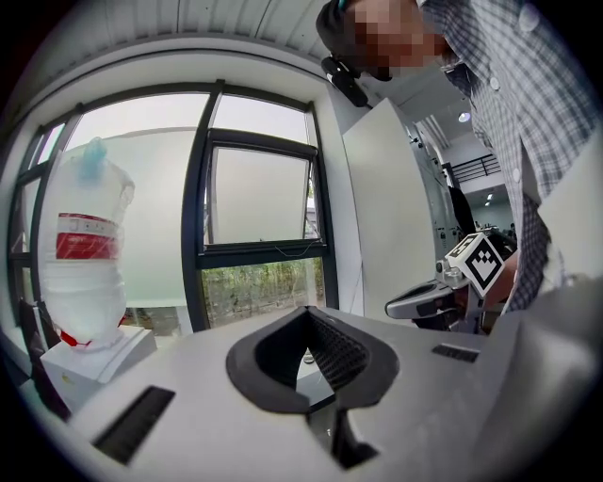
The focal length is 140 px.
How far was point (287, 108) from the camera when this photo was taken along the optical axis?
111.3 cm

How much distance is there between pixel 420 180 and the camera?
476 mm

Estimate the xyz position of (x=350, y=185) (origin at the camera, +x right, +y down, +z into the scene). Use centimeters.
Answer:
(30.5, -34.6, 85.1)

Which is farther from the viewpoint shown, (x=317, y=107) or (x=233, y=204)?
(x=317, y=107)

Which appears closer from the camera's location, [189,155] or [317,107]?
[189,155]

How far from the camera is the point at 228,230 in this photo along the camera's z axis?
92.3 centimetres

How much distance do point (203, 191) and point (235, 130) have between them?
1.697 ft

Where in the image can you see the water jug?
[85,254]

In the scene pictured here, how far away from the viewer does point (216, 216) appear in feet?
2.920

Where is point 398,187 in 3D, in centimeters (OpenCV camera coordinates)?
(44.7, -24.6, 57.6)

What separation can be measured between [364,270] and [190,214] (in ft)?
3.351

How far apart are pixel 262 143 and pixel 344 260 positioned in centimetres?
103.3

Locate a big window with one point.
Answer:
(259,207)

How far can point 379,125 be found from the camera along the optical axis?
23.69 inches

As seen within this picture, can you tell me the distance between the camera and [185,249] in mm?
609

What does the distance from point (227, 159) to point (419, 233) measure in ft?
4.084

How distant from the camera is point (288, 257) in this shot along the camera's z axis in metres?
0.915

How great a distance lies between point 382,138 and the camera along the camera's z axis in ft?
1.991

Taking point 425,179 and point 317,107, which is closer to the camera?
point 425,179
